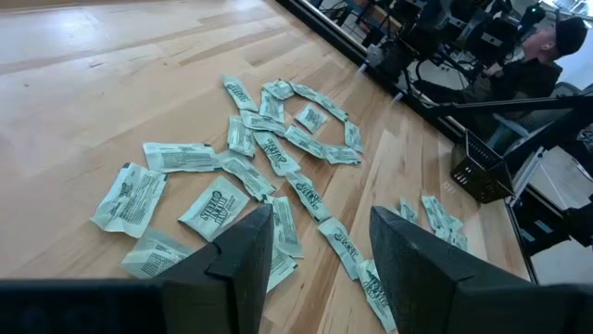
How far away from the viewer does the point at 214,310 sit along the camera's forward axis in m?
0.052

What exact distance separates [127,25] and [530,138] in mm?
808

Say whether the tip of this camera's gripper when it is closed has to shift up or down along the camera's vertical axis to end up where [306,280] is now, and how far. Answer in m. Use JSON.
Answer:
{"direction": "down", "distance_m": 0.074}

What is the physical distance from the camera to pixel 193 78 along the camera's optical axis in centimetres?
34.7

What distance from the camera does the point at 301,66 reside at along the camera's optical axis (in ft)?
1.748

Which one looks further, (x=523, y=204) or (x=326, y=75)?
(x=523, y=204)

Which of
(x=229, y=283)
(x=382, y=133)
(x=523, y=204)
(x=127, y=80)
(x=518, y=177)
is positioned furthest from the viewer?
(x=523, y=204)

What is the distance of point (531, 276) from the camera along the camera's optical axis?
49.1cm

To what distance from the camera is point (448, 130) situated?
72.6cm

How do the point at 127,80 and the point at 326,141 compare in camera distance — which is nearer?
the point at 127,80

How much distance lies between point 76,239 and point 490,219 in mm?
608

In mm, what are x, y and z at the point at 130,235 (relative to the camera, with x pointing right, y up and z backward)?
(-113, -44, -200)

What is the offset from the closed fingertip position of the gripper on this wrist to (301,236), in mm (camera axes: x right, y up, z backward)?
(-8, -43, -171)

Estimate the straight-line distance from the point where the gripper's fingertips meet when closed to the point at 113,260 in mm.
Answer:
153

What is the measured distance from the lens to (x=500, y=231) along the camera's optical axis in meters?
0.530

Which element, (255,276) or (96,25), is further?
(96,25)

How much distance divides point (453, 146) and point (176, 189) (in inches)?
26.07

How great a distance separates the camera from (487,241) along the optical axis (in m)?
0.478

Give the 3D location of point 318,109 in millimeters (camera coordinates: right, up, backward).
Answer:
(30, 91, -461)

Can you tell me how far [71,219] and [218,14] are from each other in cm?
41.9

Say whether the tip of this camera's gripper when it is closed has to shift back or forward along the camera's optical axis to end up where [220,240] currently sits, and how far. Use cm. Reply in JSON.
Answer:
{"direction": "back", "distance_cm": 3.3}

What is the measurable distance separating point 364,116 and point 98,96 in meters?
0.407

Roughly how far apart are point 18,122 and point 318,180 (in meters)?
0.265

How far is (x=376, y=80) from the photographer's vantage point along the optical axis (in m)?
0.715

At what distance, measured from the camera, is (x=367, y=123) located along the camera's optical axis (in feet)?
1.718

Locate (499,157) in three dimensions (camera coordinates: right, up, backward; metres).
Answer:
(0.469, 0.029, -0.693)

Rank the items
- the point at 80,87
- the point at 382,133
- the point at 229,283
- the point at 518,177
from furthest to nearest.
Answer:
1. the point at 518,177
2. the point at 382,133
3. the point at 80,87
4. the point at 229,283
